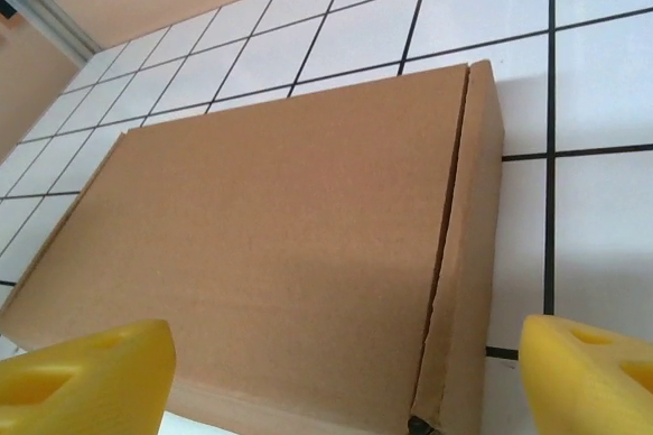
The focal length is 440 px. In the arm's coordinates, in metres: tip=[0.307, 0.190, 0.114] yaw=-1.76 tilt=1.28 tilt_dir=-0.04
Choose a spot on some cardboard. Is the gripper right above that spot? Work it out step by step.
Cardboard: pixel (307, 235)
Where the gripper would land: (428, 413)
Offset right in the picture ≈ -0.041 m
Offset up in the picture ≈ 0.078 m
Picture right, in the arm's axes = (cos(yaw), sin(yaw)) = (cos(-1.76), sin(-1.76)) = (-0.188, -0.982)
Picture up, in the arm's axes = (-sin(yaw), cos(yaw)) = (0.982, -0.188)
Move = offset right × picture right + offset up × picture up = -0.041 × (-0.188, -0.982) + 0.078 × (0.982, -0.188) = (0.084, 0.026) m
Goal = tip + move = (0.307, 0.190) + (0.084, 0.026) = (0.391, 0.216) m
Length of the move = √(0.084² + 0.026²) = 0.088 m
Lined up (within 0.02 m)? 0.088 ≥ 0.02, so no
